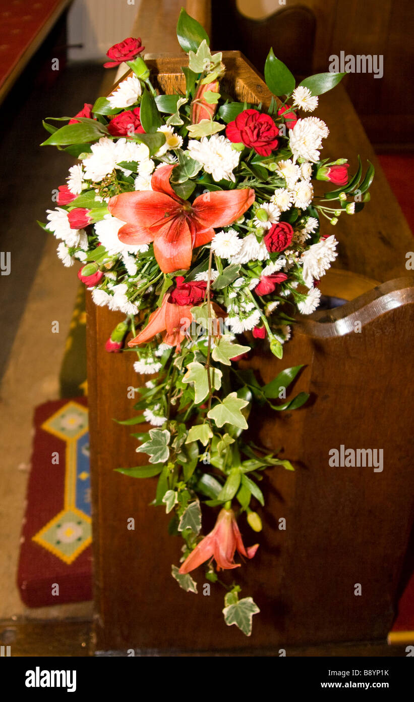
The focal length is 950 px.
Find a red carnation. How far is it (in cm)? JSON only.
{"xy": [253, 131], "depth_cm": 92.8}
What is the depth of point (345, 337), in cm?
114.9
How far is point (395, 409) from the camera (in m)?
1.218
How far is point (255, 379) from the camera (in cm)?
117.6
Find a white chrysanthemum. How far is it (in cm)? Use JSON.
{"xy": [112, 238], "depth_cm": 97.3}
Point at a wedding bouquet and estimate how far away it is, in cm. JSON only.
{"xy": [202, 271], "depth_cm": 99.9}
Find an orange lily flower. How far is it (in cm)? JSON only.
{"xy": [175, 218], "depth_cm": 95.3}
